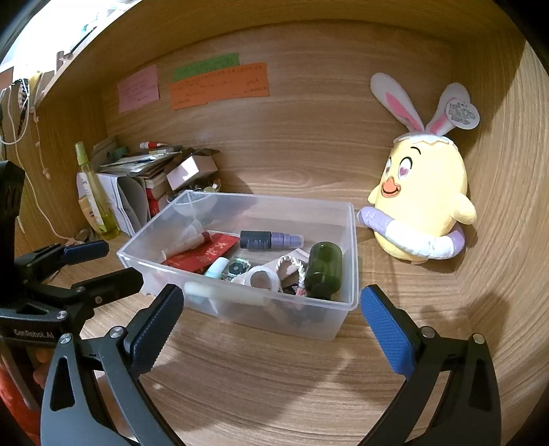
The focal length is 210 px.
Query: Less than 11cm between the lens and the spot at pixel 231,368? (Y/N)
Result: N.
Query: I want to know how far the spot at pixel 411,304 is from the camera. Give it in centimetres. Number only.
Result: 20.6
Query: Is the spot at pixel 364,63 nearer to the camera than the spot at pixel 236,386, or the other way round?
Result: spot at pixel 236,386
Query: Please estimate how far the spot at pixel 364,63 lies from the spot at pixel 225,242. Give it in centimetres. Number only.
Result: 36.1
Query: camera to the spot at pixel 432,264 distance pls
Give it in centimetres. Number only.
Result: 25.2
